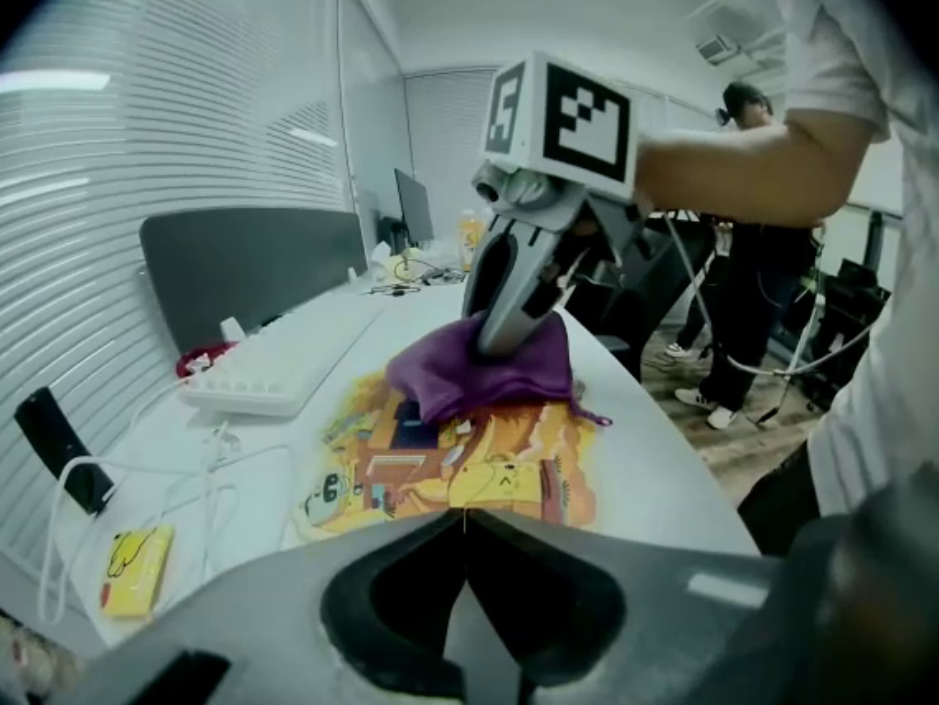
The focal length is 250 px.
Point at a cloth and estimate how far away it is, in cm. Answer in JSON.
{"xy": [487, 367], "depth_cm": 18.7}
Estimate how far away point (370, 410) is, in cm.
19.4
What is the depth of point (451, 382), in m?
0.176
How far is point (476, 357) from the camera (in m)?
0.187
